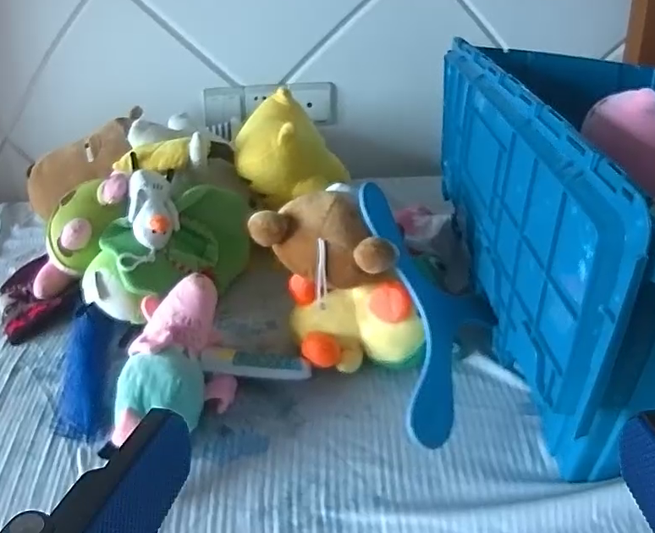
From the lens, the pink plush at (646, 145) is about 51 cm away.
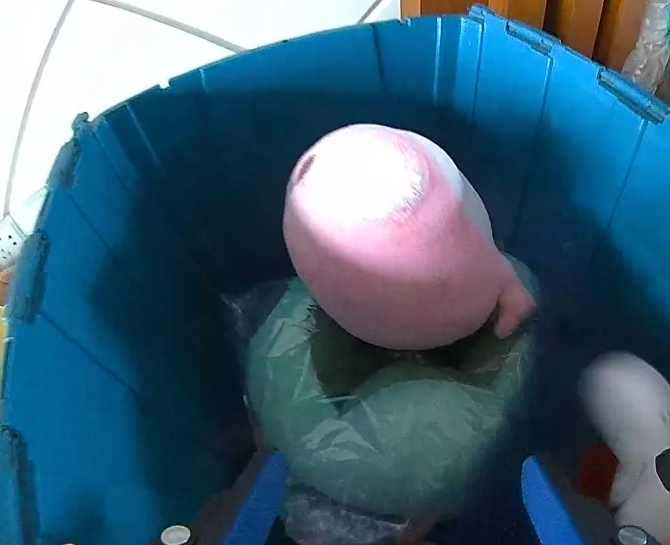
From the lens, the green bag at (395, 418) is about 21 cm away.
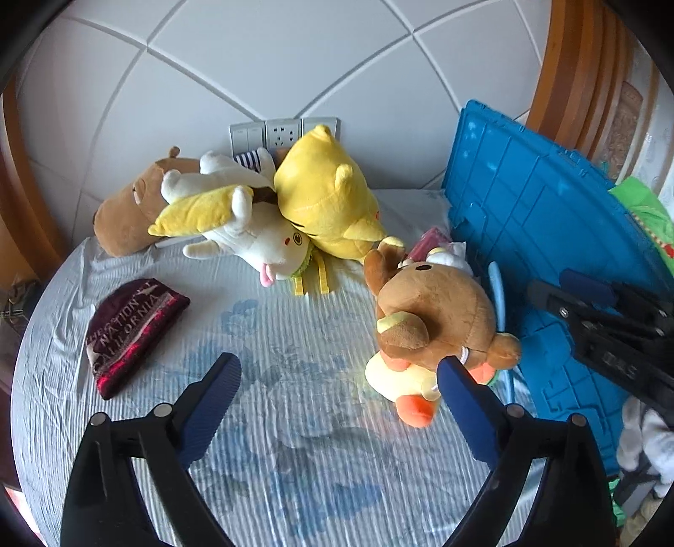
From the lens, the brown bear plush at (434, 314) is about 19 cm away.
